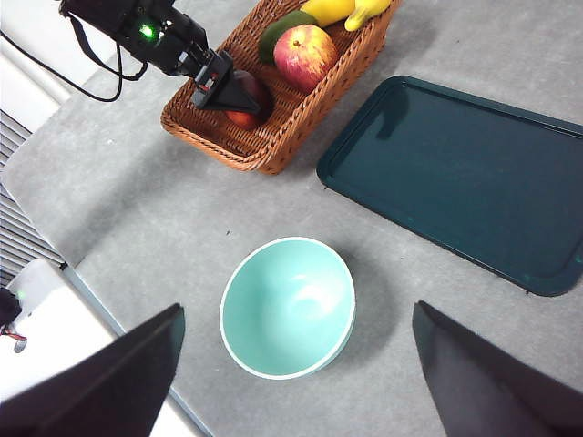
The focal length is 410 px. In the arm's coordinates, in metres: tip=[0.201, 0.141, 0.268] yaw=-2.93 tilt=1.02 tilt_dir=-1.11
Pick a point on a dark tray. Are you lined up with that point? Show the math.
Dark tray: at (460, 177)
Spot straight below the gripper: (418, 428)
Error right in the image ≈ 0.075 m
Error up in the image ≈ 0.212 m
Image right, in the arm's axes = (cos(yaw), sin(yaw)) = (cos(-2.93), sin(-2.93)) = (-0.978, -0.210)
Image up, in the arm's axes = (-sin(yaw), cos(yaw)) = (0.210, -0.978)
Move = error right · image right + error up · image up = 0.075 · (-0.978, -0.210) + 0.212 · (0.210, -0.978) = (-0.029, -0.223) m
New position = tip + move = (0.201, 0.141) + (-0.029, -0.223) = (0.172, -0.082) m
Distance to move = √((-0.029)² + (-0.223)²) = 0.225 m
Lined up (within 0.02 m)? 0.225 ≥ 0.02, so no
